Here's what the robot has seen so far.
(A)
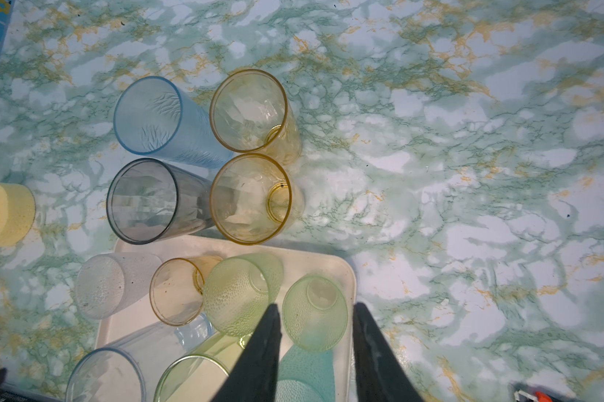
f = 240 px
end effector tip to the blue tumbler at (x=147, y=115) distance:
30.6cm
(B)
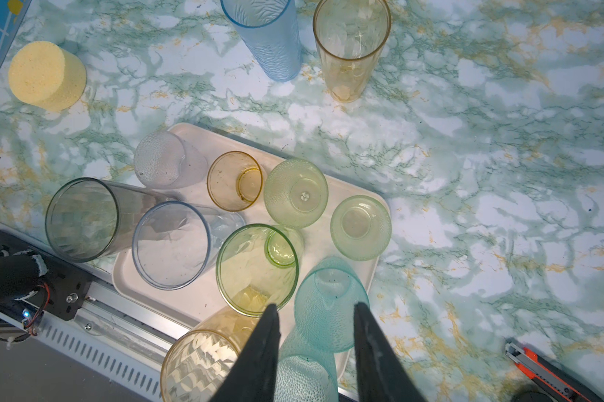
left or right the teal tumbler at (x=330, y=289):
right
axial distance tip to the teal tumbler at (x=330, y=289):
11.7cm
